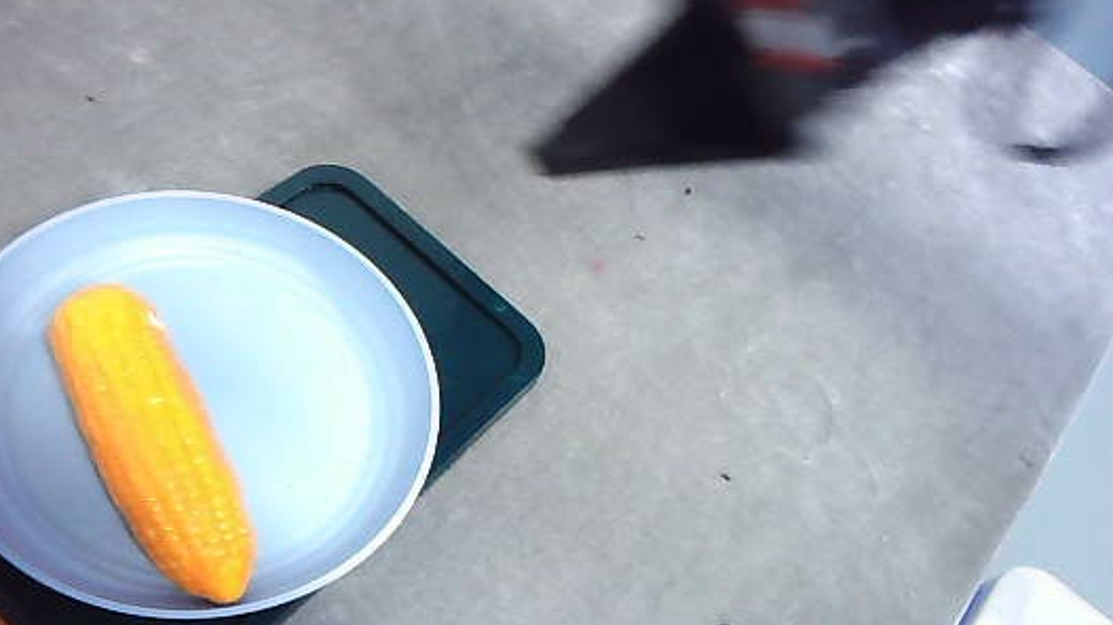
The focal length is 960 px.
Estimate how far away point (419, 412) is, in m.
0.436
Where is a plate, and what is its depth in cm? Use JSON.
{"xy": [303, 351], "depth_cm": 45.6}
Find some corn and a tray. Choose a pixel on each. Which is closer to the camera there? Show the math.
Corn: at (144, 421), depth ≈ 37.8 cm
Tray: at (486, 347), depth ≈ 48.5 cm
Depths: 37.8 < 48.5
Closer to the camera: corn
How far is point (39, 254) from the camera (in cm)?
42.4
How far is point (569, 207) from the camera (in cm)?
55.2
